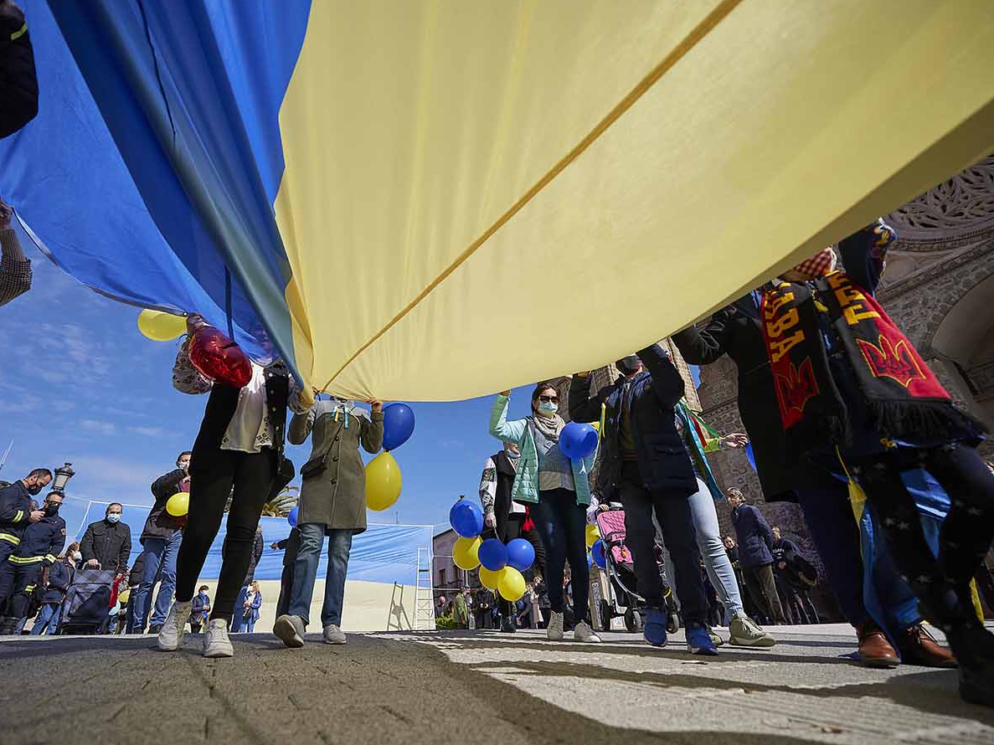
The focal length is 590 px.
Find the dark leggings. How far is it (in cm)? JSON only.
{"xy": [955, 527], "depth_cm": 185.5}
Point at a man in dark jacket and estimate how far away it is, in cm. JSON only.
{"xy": [651, 482], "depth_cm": 320.5}
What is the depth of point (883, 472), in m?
1.985
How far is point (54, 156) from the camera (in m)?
2.384
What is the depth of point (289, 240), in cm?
233.0
